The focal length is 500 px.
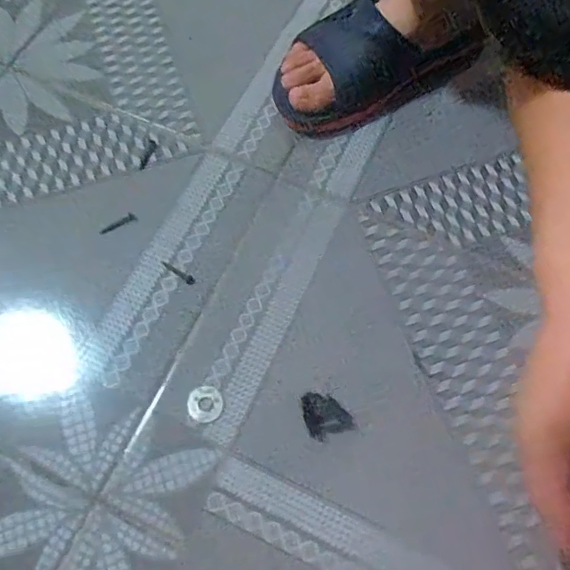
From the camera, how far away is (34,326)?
1.323ft

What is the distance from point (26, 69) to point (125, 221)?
0.663 feet

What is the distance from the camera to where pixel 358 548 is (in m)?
0.349

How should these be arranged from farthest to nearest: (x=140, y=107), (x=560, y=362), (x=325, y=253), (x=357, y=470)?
1. (x=140, y=107)
2. (x=325, y=253)
3. (x=357, y=470)
4. (x=560, y=362)

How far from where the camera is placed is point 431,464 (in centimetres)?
37.1

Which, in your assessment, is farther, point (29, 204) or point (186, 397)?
point (29, 204)

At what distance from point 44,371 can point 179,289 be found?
122mm

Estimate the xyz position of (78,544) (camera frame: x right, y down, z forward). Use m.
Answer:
(-0.146, 0.183, 0.351)

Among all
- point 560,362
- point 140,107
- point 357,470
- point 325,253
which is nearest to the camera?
point 560,362

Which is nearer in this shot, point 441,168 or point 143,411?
point 143,411

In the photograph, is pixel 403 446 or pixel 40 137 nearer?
pixel 403 446

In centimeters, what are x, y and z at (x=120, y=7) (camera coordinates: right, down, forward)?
(-17.3, -29.3, 52.3)

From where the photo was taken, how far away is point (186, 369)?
394 mm

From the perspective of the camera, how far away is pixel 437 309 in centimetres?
41.1

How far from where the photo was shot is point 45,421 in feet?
1.233

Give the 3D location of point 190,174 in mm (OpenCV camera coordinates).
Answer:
(-87, -102, 457)

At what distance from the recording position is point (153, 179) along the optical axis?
0.455m

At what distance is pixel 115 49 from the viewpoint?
0.503 meters

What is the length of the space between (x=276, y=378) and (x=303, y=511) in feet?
0.319

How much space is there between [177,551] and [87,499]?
7.6 centimetres

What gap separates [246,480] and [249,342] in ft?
0.343

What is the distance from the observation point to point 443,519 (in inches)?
14.05

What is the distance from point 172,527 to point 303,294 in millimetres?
200
